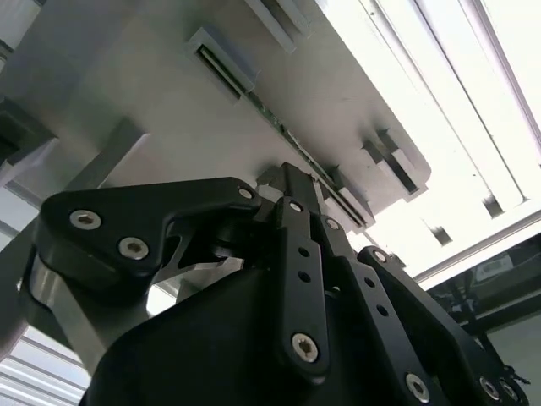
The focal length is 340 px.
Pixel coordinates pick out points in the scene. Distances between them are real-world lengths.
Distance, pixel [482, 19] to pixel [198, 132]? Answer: 164 mm
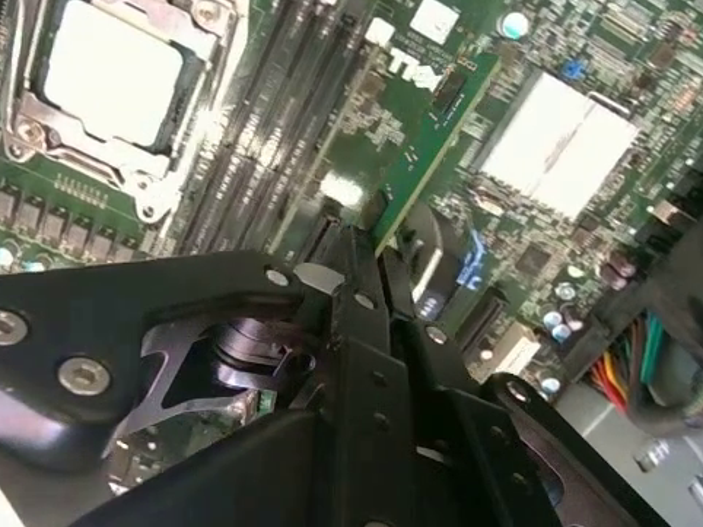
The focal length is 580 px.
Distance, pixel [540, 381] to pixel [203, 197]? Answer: 173 mm
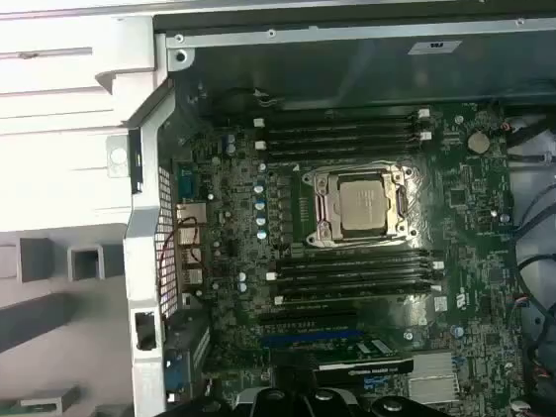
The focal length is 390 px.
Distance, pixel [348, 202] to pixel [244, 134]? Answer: 113 mm
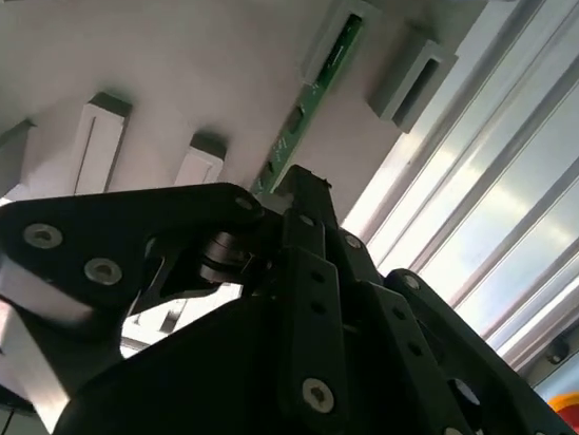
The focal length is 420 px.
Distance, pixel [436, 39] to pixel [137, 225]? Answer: 154 mm
